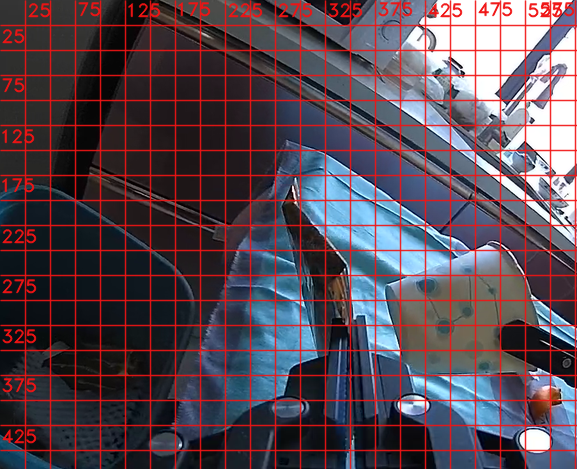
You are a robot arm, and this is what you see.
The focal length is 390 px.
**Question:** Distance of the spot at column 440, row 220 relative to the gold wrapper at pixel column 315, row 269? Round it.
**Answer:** 30 in

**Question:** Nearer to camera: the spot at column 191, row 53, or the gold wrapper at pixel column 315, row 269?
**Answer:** the gold wrapper at pixel column 315, row 269

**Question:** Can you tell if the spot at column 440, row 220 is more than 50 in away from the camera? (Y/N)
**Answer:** N

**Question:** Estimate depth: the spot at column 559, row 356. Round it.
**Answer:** 6 in

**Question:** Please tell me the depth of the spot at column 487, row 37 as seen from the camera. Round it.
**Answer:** 47 in

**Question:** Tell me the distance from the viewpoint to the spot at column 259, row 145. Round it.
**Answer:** 26 in

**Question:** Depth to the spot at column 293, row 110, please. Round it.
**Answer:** 25 in

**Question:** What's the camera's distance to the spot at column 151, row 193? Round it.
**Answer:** 28 in

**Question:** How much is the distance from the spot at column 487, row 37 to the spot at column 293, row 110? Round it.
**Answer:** 41 in

